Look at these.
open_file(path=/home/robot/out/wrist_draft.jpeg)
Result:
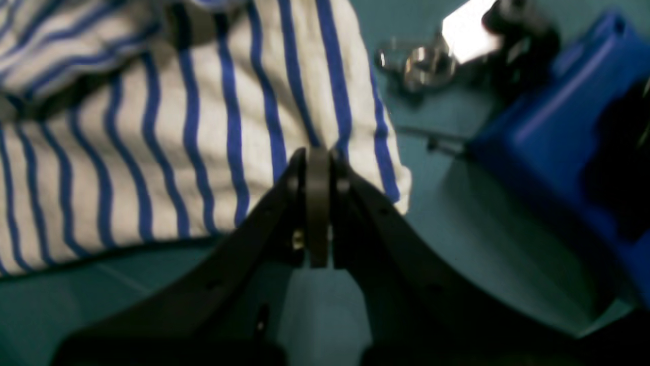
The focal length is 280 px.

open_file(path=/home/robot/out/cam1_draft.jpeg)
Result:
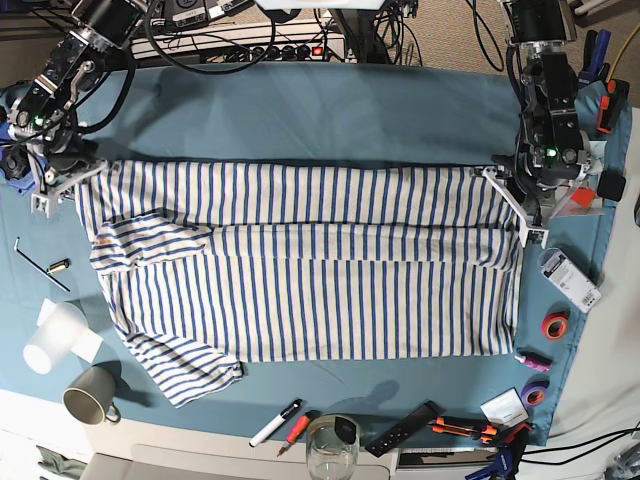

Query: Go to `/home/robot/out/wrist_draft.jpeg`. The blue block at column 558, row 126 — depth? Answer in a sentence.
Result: The camera is 12.0 cm from the blue block at column 558, row 126.
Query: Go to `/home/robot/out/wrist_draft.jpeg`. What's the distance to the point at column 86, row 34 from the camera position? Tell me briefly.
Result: 12.9 cm, roughly.
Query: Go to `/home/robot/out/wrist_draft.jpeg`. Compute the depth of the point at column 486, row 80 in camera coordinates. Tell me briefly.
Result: About 15.4 cm.
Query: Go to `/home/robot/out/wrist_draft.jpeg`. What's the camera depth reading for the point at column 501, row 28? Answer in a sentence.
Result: I'd estimate 12.9 cm.
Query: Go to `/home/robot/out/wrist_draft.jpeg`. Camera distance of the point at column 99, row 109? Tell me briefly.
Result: Roughly 13.5 cm.
